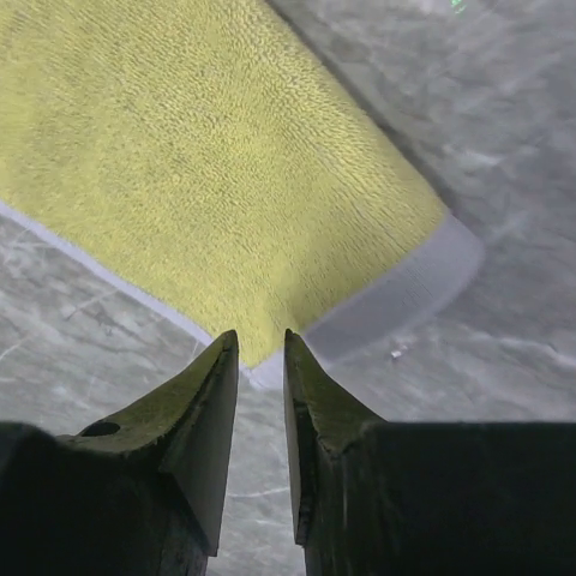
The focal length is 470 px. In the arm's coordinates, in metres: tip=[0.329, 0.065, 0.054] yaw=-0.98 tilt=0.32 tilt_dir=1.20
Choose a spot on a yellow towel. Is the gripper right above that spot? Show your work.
Yellow towel: at (172, 135)
Going straight down, the gripper lands at: (281, 277)
Gap right in the image ≈ -0.037 m
Gap up in the image ≈ 0.053 m
Image right, in the arm's axes = (cos(yaw), sin(yaw)) = (cos(-0.98), sin(-0.98)) = (0.557, -0.830)
Image up, in the arm's axes = (-sin(yaw), cos(yaw)) = (0.830, 0.557)
Move = gap right × image right + gap up × image up = -0.037 × (0.557, -0.830) + 0.053 × (0.830, 0.557) = (0.023, 0.060) m
New position = tip + move = (0.329, 0.065) + (0.023, 0.060) = (0.352, 0.125) m
Length of the move = √(0.023² + 0.060²) = 0.064 m
Lined up (within 0.02 m)? 0.064 ≥ 0.02, so no
